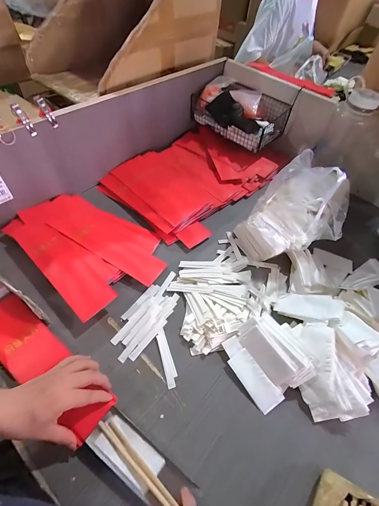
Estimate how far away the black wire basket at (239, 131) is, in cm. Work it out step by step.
Edges: (193, 93), (282, 134)
Physical span ~ 30.7 cm
Span in the image = sqrt((282 - 193)**2 + (134 - 93)**2) = 98 px
Focal length ~ 240 px
Depth = focal length * physical span / span in the image = 240 * 30.7 / 98 = 75.2 cm
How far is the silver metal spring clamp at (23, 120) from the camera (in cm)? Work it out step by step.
Edges: (13, 103), (34, 136)
Physical span ~ 7.5 cm
Span in the image = sqrt((34 - 13)**2 + (136 - 103)**2) = 39 px
Depth = focal length * physical span / span in the image = 240 * 7.5 / 39 = 46.2 cm
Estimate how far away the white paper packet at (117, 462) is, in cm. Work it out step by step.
Edges: (88, 437), (147, 493)
Physical span ~ 11.6 cm
Span in the image = sqrt((147 - 88)**2 + (493 - 437)**2) = 81 px
Depth = focal length * physical span / span in the image = 240 * 11.6 / 81 = 34.4 cm
